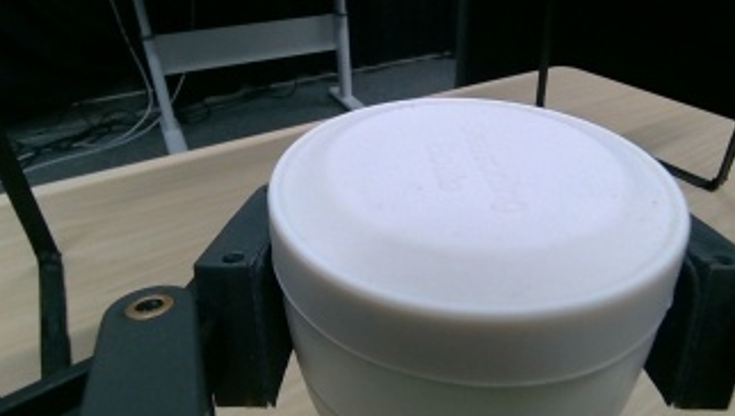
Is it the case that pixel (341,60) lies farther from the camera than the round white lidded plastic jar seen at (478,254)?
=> Yes
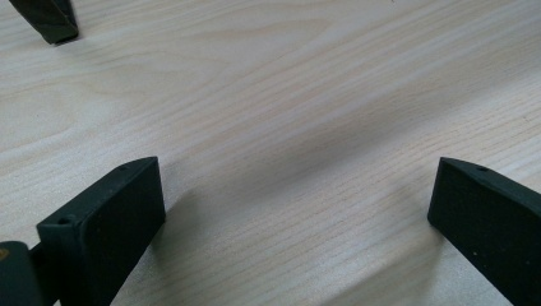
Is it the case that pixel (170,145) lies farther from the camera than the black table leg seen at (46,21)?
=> No
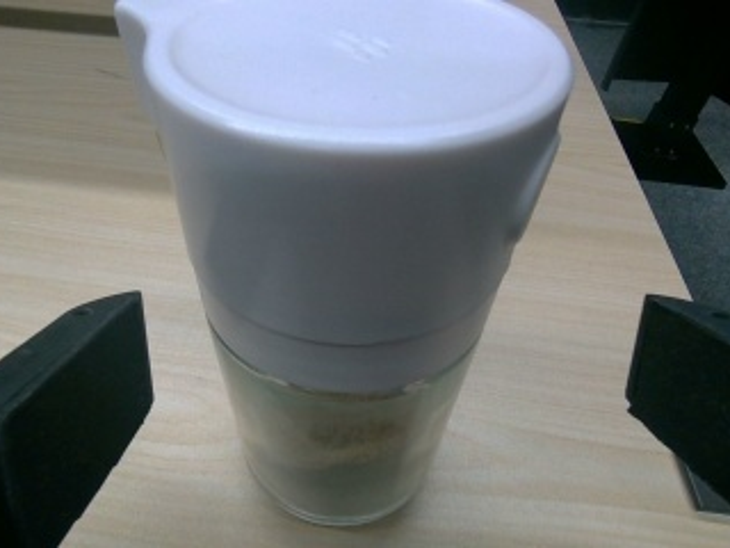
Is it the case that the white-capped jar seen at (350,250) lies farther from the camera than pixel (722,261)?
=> No
